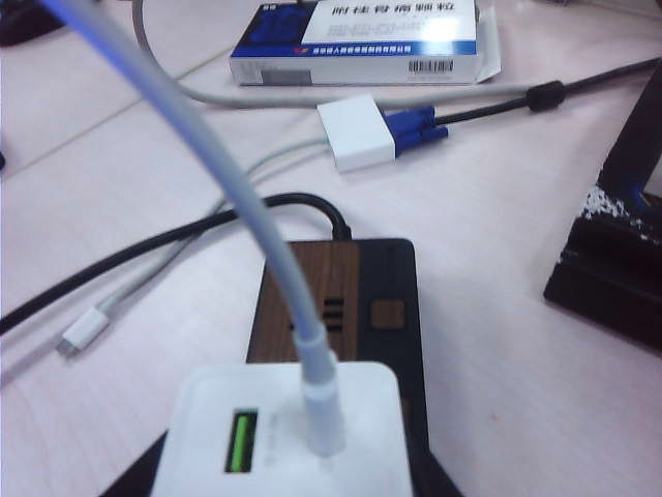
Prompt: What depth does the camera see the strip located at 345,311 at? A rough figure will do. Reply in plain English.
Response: The distance between the lens and the strip located at 345,311 is 20 centimeters.

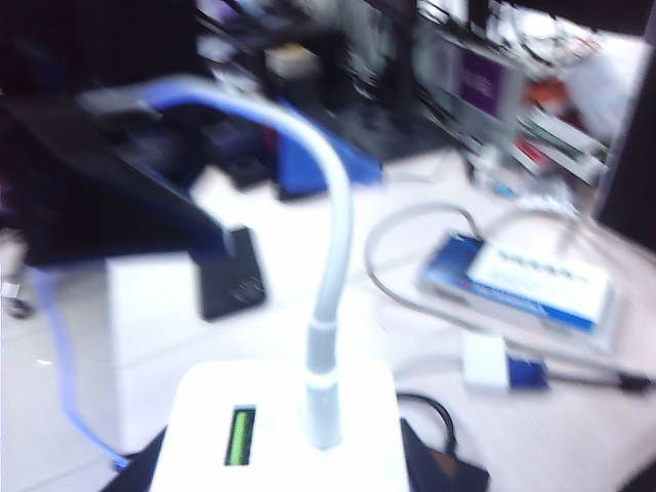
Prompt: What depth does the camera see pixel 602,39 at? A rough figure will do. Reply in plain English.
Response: The distance between the lens and pixel 602,39 is 69 centimeters.

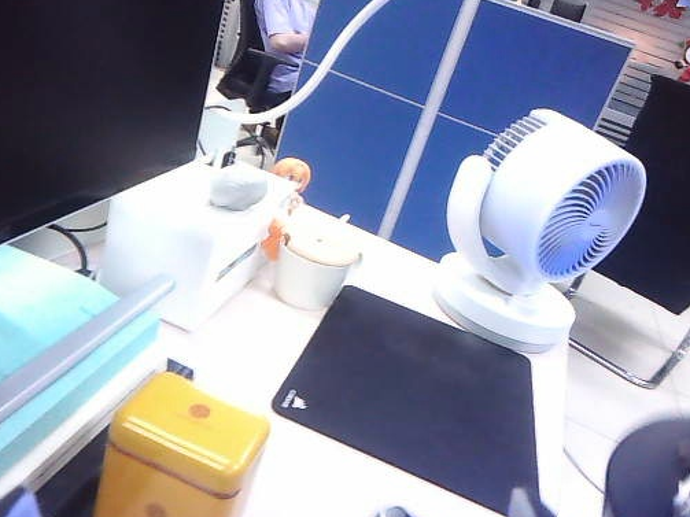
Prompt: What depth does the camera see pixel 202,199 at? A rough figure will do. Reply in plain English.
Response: The distance between the lens and pixel 202,199 is 69 centimeters.

